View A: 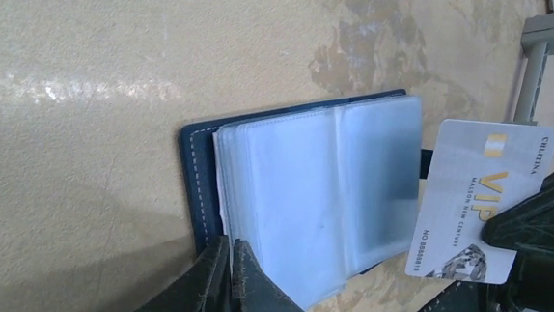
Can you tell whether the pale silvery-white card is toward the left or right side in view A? right
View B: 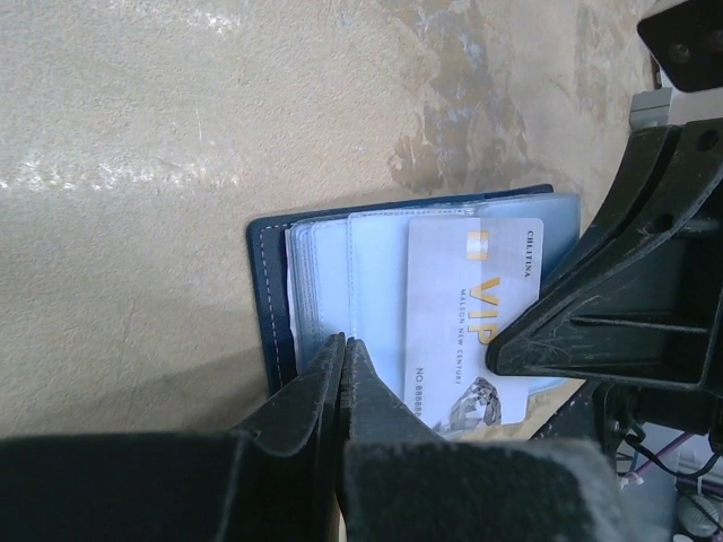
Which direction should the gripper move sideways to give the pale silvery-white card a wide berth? left
